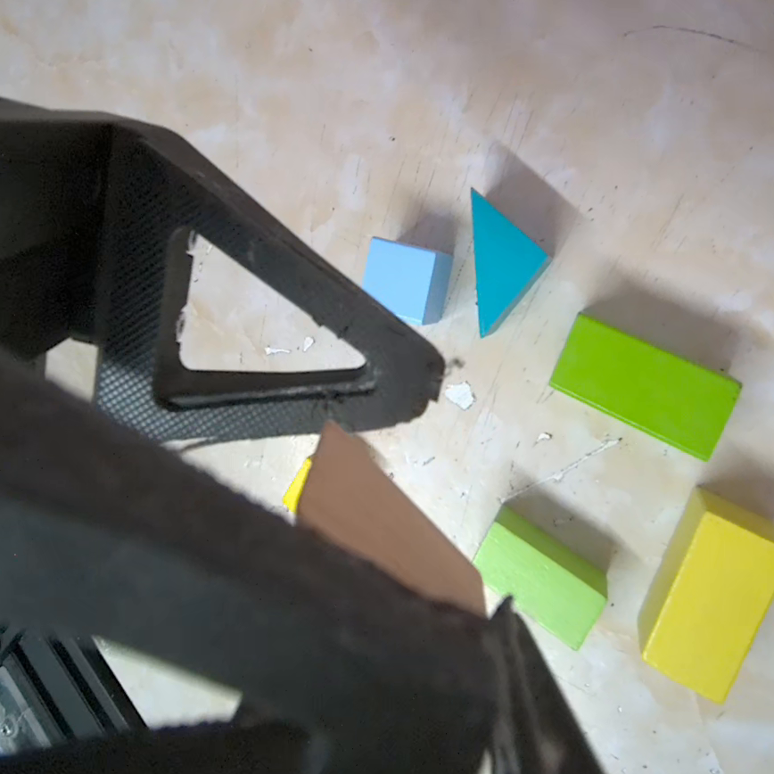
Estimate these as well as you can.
If this photo were mirrored horizontally, would the short blue block at (407, 275) appear to the left or right of the green bar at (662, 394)?
Options: left | right
right

Tracing a straight line with your finger from the green bar toward the short blue block at (407, 275), do you move right or left?
Options: left | right
left

